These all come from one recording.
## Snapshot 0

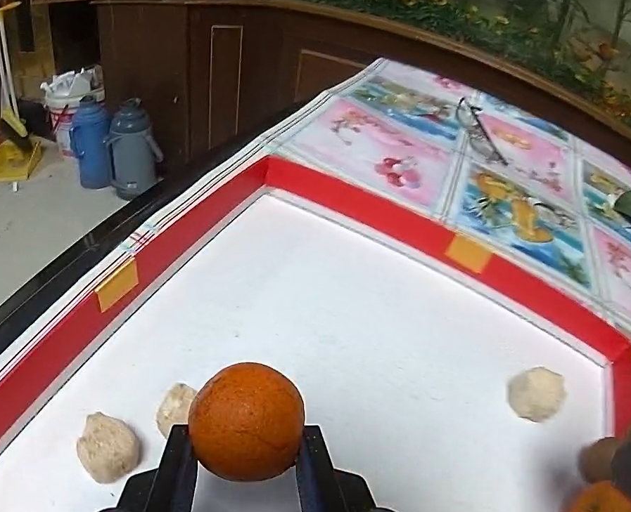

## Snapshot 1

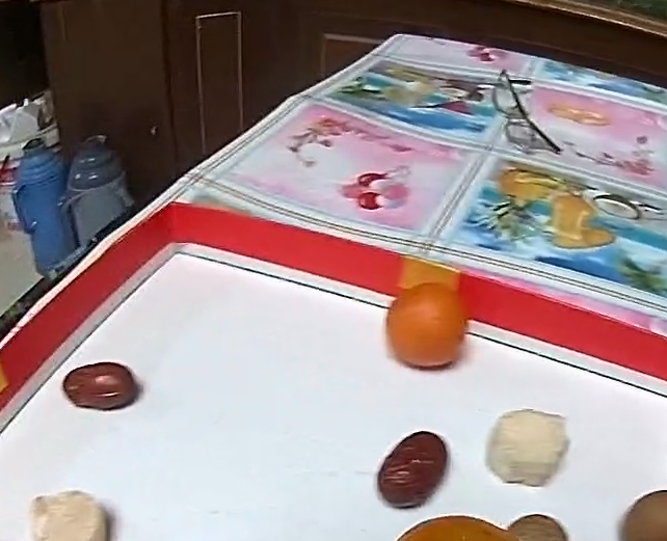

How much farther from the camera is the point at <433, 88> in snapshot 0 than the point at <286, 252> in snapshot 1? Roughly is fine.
23 centimeters
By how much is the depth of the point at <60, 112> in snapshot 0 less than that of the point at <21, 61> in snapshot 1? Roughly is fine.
32 centimeters
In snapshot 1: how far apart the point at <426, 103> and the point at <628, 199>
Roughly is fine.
18 centimeters
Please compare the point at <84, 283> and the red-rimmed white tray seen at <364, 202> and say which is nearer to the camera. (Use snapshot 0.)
the point at <84, 283>
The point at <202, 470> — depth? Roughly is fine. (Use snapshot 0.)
13 centimeters
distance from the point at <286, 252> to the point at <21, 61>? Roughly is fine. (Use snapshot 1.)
184 centimeters
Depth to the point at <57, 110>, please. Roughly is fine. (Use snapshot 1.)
152 centimeters
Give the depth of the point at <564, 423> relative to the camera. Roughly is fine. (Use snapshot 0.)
18 centimeters
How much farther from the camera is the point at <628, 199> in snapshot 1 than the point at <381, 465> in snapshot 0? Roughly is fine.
23 centimeters
